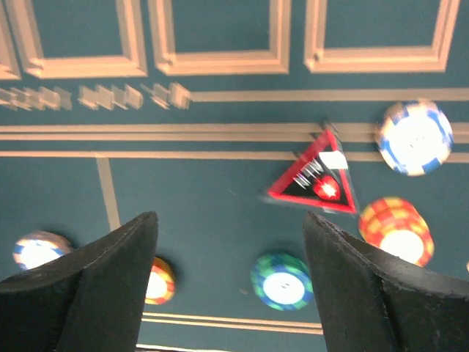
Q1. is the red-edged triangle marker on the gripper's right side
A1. Yes.

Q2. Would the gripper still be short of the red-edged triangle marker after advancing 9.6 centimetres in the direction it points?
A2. No.

